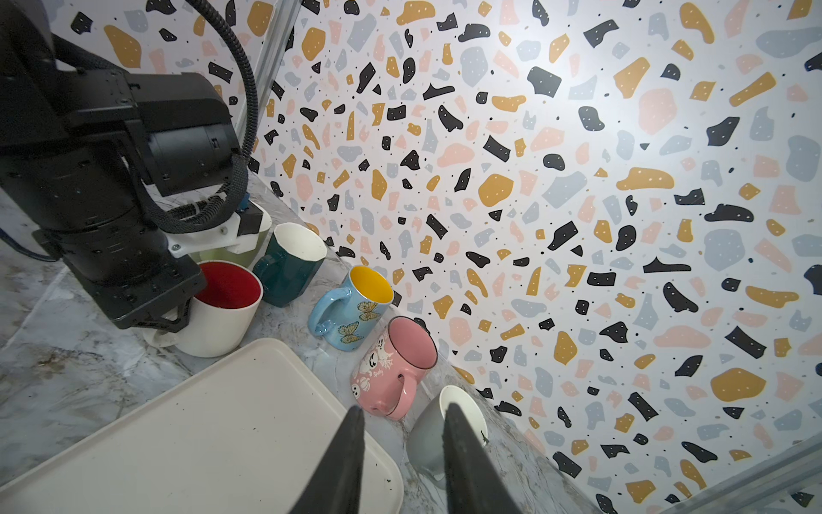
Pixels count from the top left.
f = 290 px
How far left/right must the TCP travel to sit in line with the mug near column 400, row 357 (m)?
0.001 m to the left
How far left/right must the TCP travel to sit in line with the handle near column 409, row 382 (m)?
0.010 m to the right
Distance from the jaw tips to the mug near column 400, row 357 along the approach axis (m)?
About 0.219 m
